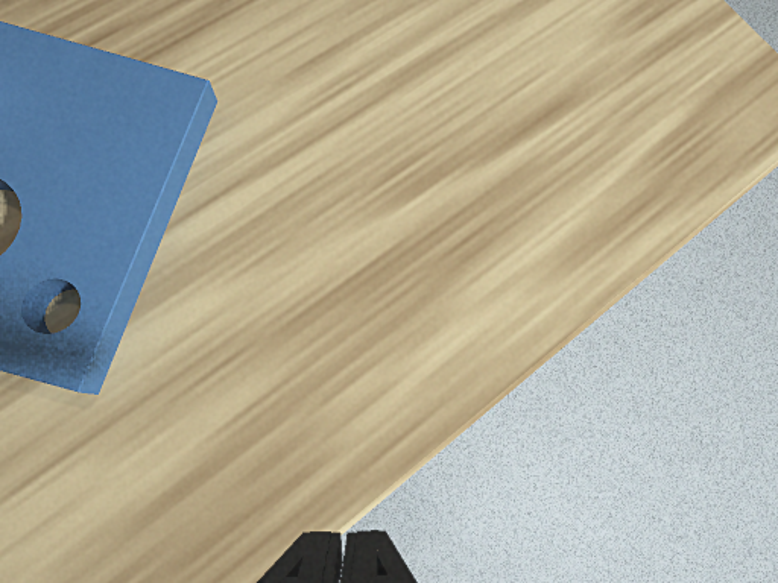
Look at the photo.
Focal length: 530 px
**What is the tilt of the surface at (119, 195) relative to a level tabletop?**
0 degrees.

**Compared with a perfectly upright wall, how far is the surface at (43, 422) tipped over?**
90 degrees.

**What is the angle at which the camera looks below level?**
75 degrees.

